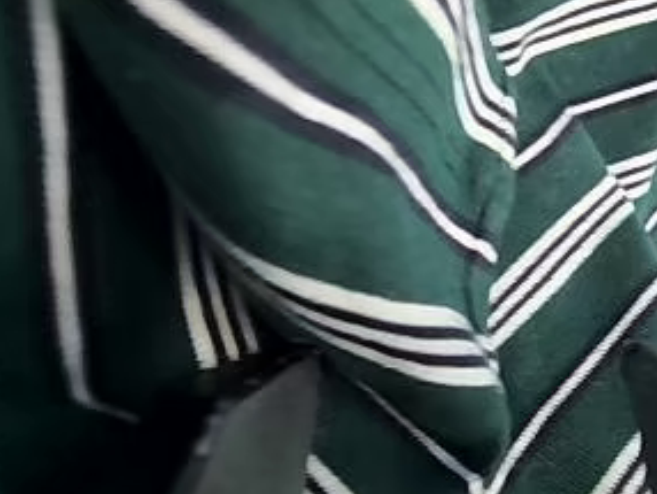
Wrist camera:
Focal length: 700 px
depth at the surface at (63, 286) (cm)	8.4
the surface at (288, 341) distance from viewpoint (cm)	9.6
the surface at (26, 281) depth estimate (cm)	8.3
